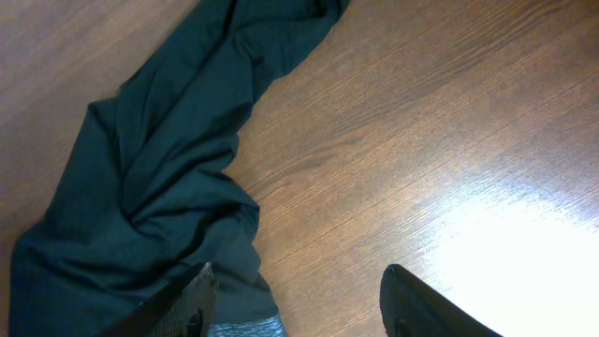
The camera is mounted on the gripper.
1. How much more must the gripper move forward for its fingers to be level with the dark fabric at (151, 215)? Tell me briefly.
The approach-axis offset between the TCP and the dark fabric at (151, 215) is 9.2 in.
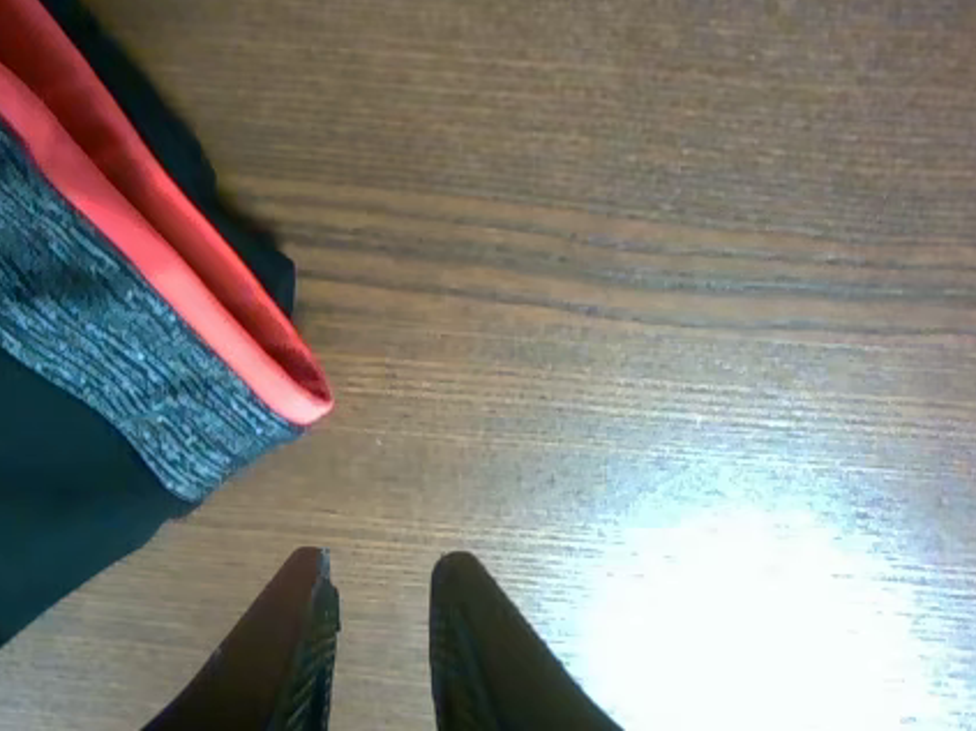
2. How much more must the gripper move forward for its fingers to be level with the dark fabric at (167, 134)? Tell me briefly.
The approach-axis offset between the TCP and the dark fabric at (167, 134) is 5.5 in.
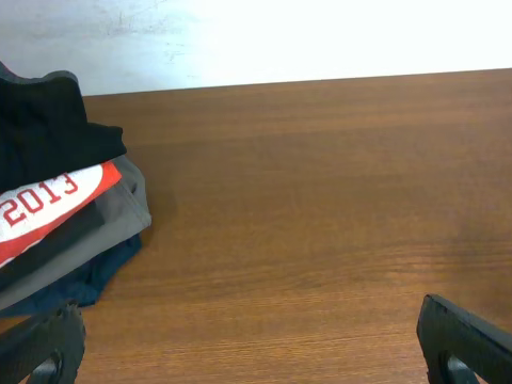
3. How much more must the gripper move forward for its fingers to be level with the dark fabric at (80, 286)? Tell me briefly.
The approach-axis offset between the TCP and the dark fabric at (80, 286) is 9.3 in.
